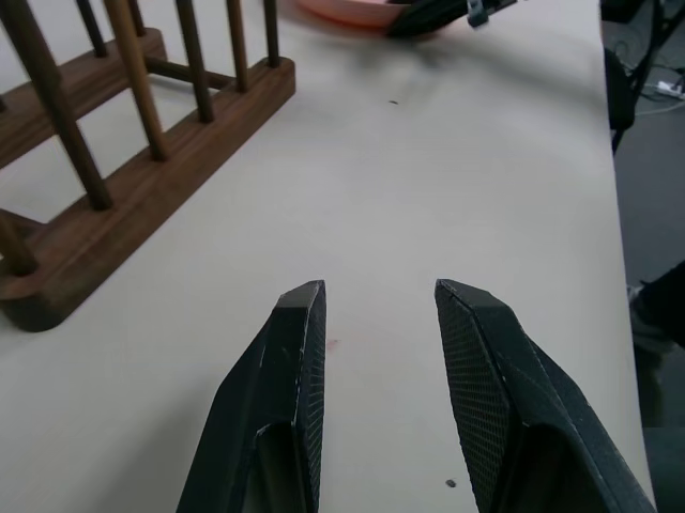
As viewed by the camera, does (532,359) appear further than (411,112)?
No

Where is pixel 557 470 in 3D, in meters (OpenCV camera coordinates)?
(0.030, 0.029, 0.057)

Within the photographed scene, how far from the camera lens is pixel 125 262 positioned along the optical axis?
178mm

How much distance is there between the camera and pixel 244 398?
0.209 feet

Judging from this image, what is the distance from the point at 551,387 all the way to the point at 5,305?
0.169 m

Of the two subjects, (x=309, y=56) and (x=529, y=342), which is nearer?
(x=529, y=342)

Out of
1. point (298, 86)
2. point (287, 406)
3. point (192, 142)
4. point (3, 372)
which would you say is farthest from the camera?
point (298, 86)

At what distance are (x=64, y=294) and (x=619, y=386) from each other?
8.23 inches

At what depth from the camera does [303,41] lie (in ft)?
1.090

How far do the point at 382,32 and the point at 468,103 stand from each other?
0.121 meters

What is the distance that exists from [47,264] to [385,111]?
0.672 ft

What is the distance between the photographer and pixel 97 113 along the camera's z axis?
0.835 ft

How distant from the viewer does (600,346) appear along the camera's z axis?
0.168 meters

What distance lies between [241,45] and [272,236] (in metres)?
0.113

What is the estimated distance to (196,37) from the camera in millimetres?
191

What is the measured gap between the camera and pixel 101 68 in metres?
0.258

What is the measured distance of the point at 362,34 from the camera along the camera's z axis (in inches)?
13.64

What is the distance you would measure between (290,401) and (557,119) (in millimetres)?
285

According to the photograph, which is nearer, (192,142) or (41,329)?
(41,329)

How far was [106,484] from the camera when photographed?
0.120 meters

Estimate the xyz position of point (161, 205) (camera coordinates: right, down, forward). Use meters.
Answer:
(-0.083, -0.024, 0.190)

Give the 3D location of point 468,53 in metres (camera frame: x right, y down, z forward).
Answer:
(0.100, -0.163, 0.332)

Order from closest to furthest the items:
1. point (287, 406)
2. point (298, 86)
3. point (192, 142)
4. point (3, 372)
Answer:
point (287, 406) < point (3, 372) < point (192, 142) < point (298, 86)
